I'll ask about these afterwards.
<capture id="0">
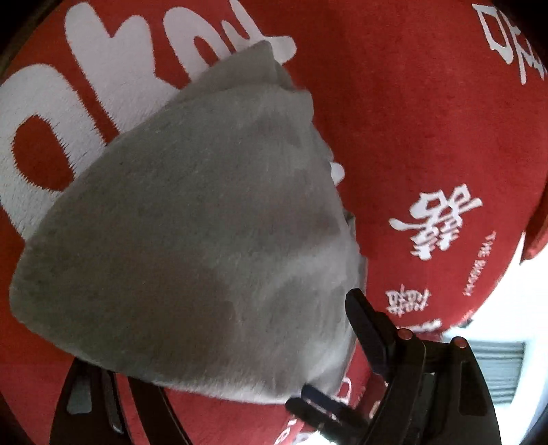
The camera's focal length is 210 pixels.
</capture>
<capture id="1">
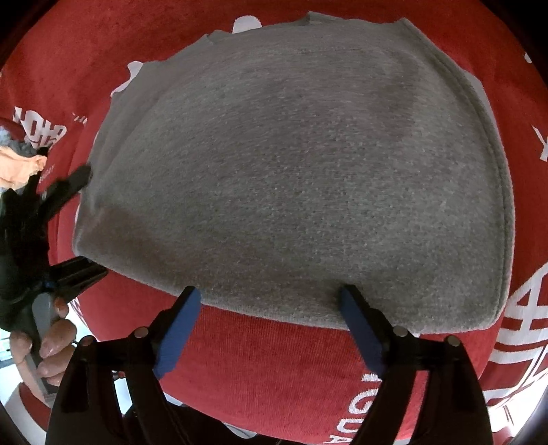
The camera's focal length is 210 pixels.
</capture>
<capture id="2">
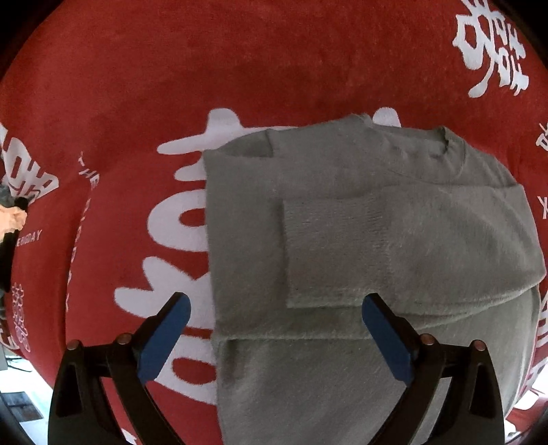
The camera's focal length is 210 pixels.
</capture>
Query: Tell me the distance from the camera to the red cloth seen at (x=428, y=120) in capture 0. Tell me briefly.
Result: Estimated at 0.174 meters.
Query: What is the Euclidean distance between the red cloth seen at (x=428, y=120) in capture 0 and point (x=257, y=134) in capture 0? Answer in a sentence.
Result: My estimate is 0.210 meters.
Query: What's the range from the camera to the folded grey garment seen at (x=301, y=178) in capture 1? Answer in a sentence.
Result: It's about 0.121 meters away.
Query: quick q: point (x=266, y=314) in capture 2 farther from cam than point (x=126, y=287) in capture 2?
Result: No.
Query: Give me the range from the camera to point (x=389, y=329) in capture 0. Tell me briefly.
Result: Depth: 0.074 meters.
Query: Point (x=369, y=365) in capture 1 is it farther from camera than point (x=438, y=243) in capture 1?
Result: No.
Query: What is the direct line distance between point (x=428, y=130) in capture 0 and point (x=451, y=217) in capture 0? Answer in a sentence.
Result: I'd say 0.170 meters.
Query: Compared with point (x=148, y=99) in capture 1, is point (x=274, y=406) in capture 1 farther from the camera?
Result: No.
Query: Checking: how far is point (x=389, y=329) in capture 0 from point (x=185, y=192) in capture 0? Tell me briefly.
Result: Looks like 0.115 meters.
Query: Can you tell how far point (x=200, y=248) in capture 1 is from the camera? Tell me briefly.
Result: 0.138 meters, roughly.
